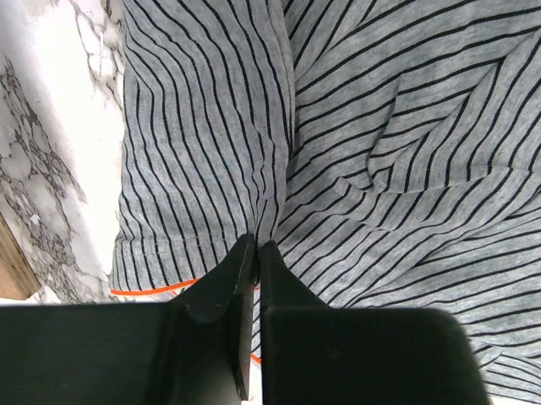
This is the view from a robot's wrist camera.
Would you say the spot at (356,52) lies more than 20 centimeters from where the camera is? No.
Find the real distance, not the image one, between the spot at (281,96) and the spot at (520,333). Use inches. 6 inches.
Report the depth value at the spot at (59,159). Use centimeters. 17 centimeters.
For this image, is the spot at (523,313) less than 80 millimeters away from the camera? No.
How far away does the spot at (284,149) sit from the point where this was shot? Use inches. 5 inches.
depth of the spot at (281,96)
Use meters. 0.12 meters.
